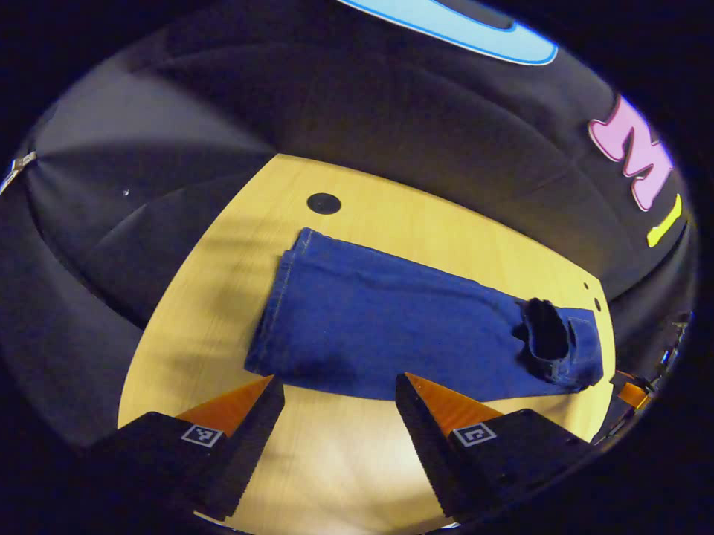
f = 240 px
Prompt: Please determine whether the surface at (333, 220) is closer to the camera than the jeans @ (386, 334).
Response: No

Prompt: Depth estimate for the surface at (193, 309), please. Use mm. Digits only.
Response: 216

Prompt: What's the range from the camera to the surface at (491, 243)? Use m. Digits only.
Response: 0.415

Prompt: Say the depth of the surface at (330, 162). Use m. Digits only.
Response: 0.402

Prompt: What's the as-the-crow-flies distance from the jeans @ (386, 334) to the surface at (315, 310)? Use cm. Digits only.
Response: 8.5

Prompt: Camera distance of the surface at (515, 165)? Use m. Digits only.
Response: 0.298

